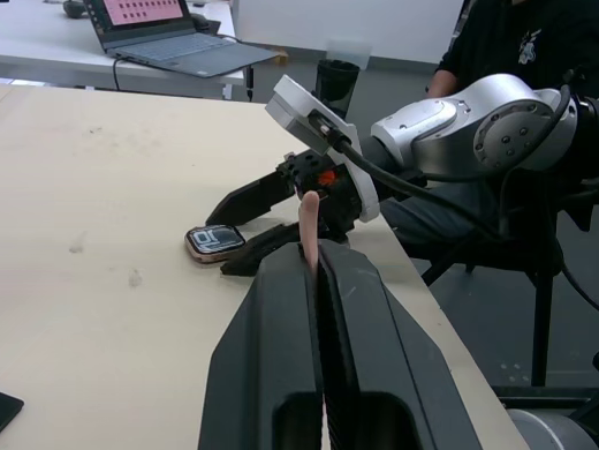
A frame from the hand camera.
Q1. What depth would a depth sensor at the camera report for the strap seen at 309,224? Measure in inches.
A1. About 3.6 inches from the camera.

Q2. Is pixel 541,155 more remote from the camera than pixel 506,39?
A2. No.

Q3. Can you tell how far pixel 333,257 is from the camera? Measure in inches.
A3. Looks like 3.3 inches.

